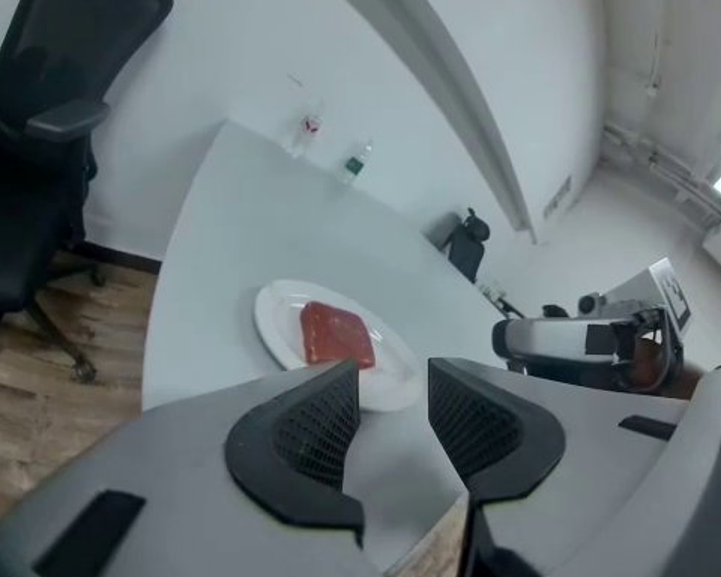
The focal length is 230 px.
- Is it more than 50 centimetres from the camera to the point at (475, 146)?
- yes
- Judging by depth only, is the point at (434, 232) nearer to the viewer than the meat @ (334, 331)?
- no
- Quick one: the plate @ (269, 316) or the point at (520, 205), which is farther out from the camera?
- the point at (520, 205)
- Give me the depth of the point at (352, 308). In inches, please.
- 9.9 inches
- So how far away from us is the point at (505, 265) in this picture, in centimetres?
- 271.1 centimetres
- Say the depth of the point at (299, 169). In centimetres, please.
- 63.8 centimetres
